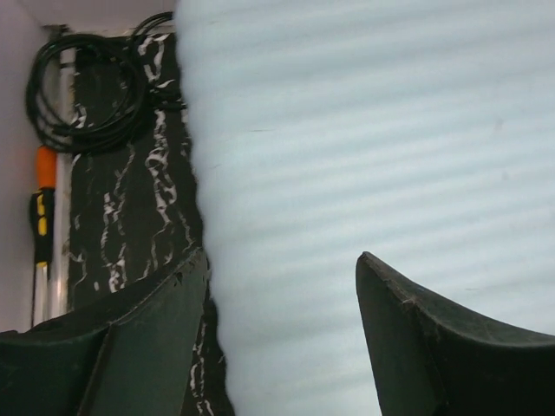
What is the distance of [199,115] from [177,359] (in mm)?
183

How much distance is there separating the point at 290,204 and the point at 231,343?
0.298 ft

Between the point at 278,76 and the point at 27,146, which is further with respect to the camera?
the point at 27,146

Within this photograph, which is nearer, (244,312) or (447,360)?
(447,360)

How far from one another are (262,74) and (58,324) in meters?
0.219

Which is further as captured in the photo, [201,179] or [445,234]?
[201,179]

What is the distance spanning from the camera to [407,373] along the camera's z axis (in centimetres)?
8.6

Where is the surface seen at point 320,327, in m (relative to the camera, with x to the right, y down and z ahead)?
(0.025, 0.070, 0.217)

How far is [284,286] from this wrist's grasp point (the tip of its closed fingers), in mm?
80

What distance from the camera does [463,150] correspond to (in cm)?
24.0

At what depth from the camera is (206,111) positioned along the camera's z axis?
0.838ft

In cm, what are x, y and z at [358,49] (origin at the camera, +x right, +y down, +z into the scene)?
(5.7, -11.1, 26.1)

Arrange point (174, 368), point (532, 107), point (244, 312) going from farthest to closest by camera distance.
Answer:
1. point (532, 107)
2. point (244, 312)
3. point (174, 368)

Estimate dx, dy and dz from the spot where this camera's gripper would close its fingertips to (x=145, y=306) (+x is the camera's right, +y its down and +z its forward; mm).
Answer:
(-32, 4, -62)

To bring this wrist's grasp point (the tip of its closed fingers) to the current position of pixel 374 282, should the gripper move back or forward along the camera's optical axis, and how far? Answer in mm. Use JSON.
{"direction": "back", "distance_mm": 32}

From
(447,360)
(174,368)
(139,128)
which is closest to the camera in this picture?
(447,360)

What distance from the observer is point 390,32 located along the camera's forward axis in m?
0.264

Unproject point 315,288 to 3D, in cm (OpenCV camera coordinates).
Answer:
(2.3, 4.8, 22.3)

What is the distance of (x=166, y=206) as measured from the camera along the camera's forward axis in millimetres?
478

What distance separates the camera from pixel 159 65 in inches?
20.59

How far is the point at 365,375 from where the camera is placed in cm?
20.9

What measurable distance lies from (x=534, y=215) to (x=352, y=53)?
15.9cm

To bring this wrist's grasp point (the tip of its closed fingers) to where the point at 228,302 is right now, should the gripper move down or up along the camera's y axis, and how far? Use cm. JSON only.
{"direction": "down", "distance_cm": 3.8}

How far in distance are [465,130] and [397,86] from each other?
0.053 metres

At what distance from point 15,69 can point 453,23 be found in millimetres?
523

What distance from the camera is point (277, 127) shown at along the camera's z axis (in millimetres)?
249

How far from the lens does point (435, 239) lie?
227mm
